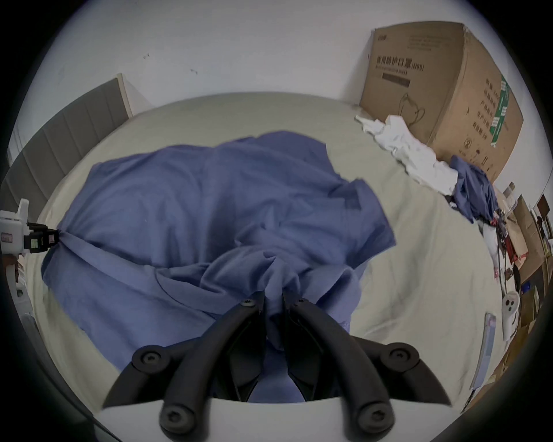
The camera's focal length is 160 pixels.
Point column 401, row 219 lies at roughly 19.3 cm from the camera.
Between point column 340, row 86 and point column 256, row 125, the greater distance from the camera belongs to point column 340, row 86.
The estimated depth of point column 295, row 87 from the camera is 67.3 cm.
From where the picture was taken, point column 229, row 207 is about 17.3 cm away.
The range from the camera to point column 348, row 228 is 15.3 cm.
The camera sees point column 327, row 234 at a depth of 15.6 cm.
